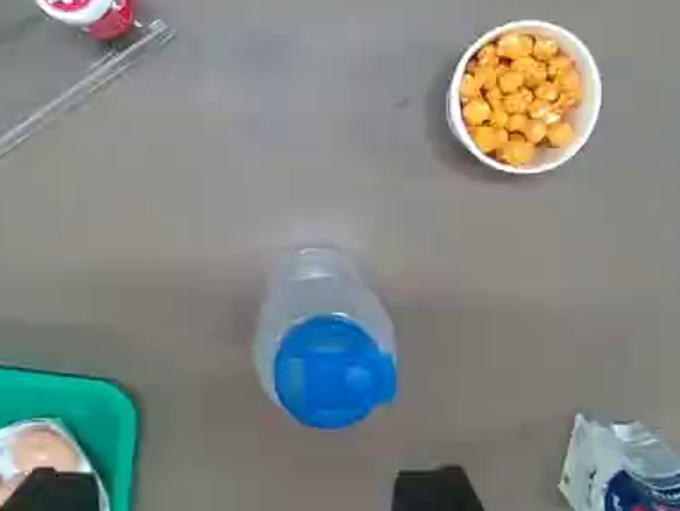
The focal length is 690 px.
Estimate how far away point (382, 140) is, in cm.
60.2
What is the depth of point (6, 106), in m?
0.597
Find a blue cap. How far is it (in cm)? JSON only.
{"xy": [334, 376], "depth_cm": 37.5}
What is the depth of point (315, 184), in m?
0.608
